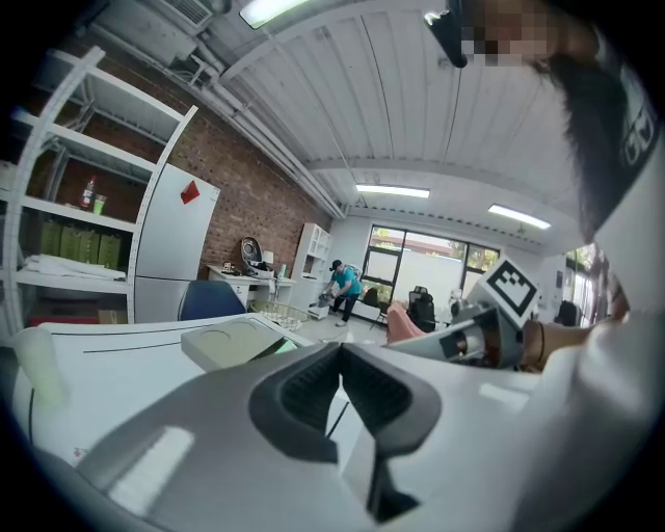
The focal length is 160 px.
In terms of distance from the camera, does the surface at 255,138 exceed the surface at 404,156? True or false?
False.
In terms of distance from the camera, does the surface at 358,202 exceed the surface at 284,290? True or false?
True.
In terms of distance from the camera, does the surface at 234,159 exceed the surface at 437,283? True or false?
False.
